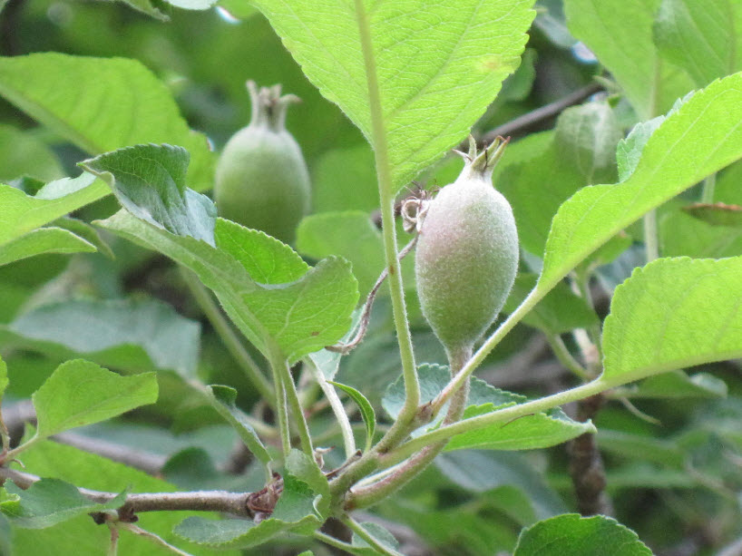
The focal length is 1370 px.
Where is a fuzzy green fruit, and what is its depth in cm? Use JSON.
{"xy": [467, 254], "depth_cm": 19.9}
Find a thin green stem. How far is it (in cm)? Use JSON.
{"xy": [493, 420], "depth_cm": 19.8}
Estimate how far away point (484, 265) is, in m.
0.199
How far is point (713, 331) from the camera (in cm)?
20.0
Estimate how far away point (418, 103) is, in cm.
19.5
